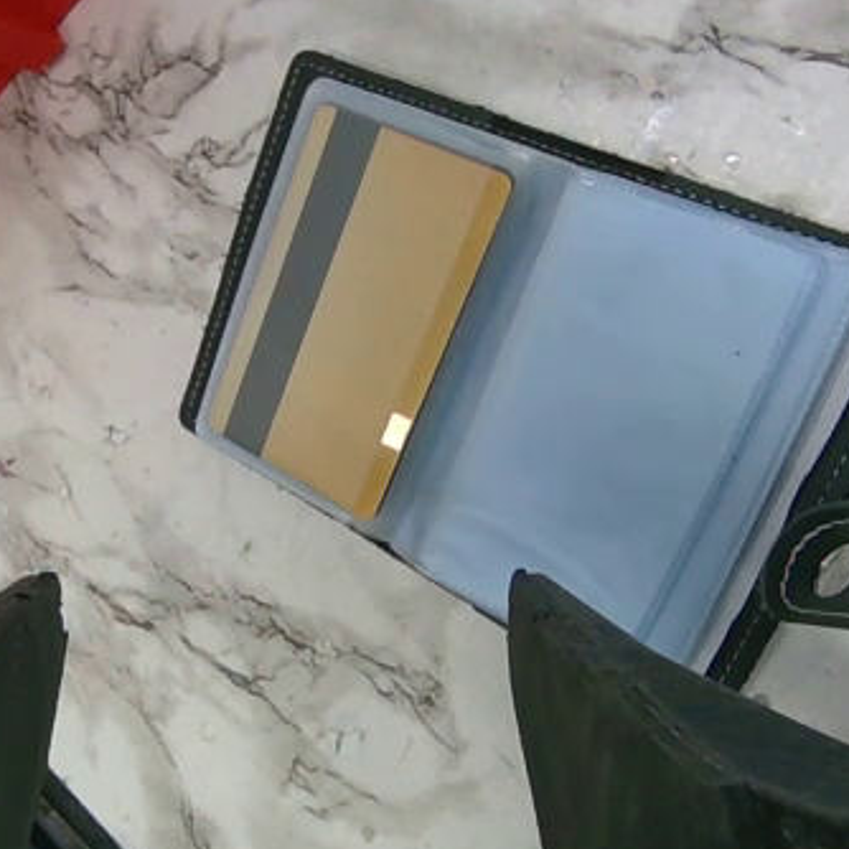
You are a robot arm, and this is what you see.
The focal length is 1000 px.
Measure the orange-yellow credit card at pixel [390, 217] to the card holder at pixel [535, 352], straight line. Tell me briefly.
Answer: Around 1.8 in, point to point.
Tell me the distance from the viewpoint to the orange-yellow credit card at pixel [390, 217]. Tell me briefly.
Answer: About 9.0 in.
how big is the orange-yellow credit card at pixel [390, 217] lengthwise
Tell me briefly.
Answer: 3.4 in.
